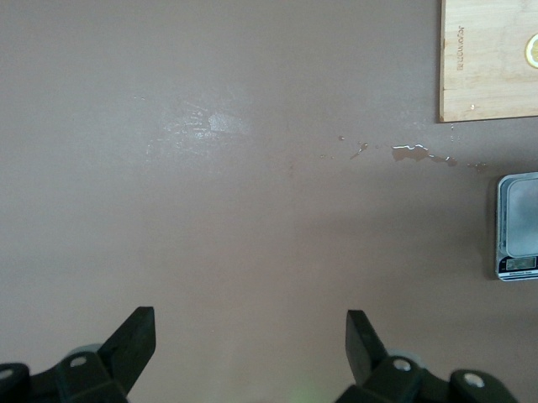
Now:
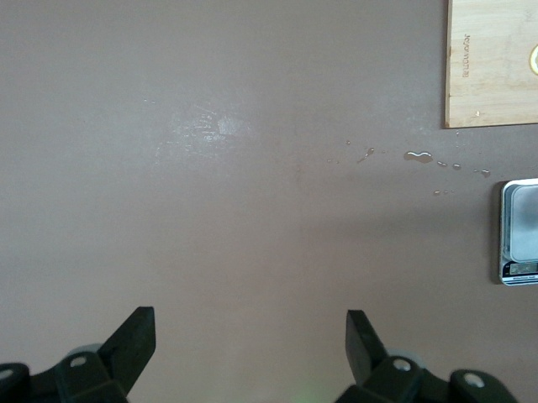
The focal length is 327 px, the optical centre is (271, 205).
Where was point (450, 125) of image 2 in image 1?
[445, 119]
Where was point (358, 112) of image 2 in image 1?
[351, 106]
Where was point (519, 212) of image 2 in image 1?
[514, 207]
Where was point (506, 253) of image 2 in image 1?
[502, 249]
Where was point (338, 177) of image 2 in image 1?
[331, 173]
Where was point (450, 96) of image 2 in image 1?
[444, 89]
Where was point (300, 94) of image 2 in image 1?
[292, 89]
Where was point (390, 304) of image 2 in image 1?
[386, 301]
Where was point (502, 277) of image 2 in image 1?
[498, 273]
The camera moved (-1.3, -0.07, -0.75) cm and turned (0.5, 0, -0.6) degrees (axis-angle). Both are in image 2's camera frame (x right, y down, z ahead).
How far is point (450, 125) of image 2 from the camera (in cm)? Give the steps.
In image 1: (445, 119)
Lens distortion: small
Corrected for the turn = (445, 119) rotated by (-0.5, 0, 0.6) degrees = (445, 124)
Shift in x = 445 - 450 = -5 px, too small to triangulate
Depth ≈ 57.7 cm
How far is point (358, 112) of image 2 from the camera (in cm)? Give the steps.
In image 1: (351, 106)
Lens distortion: small
Corrected for the turn = (351, 106) rotated by (-0.5, 0, 0.6) degrees = (352, 110)
Shift in x = 352 - 358 = -6 px, too small to triangulate
Depth ≈ 58.4 cm
